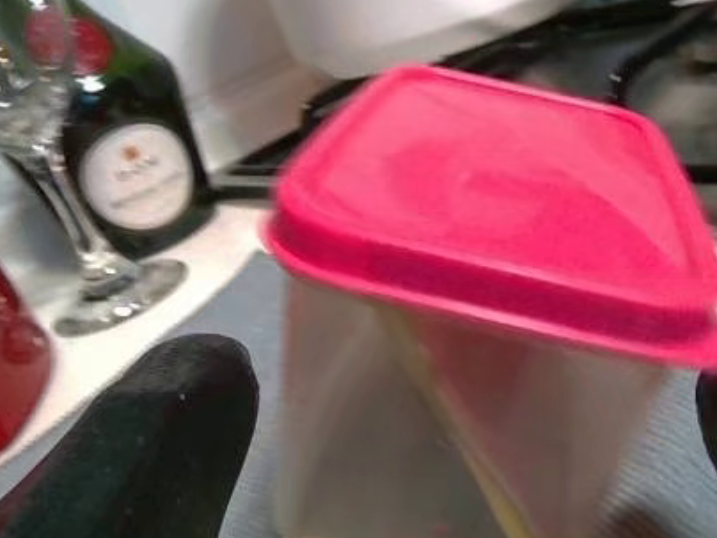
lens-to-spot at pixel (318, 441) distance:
0.11 metres.
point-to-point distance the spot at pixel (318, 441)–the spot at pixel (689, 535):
0.06 metres.
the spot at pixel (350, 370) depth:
0.10 metres.
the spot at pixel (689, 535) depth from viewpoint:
0.11 metres.
